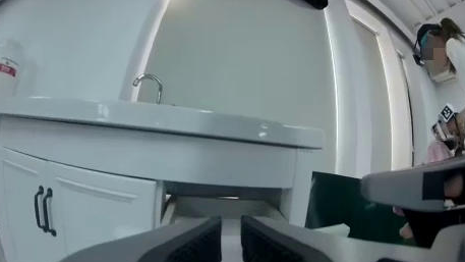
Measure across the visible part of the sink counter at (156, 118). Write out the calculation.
True span ≈ 5.0 cm
Opposite edges: (155, 132), (158, 104)
Apparent span = √((158 − 155)² + (132 − 104)²) = 28 px
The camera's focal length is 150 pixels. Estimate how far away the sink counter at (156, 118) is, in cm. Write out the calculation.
Distance = focal length × true span / apparent span = 150 × 5.0 / 28 = 26.8 cm
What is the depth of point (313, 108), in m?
1.07
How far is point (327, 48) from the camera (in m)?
1.14
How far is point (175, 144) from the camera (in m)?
0.28
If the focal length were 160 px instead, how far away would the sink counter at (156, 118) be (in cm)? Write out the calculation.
Distance = focal length × true span / apparent span = 160 × 5.0 / 28 = 28.6 cm
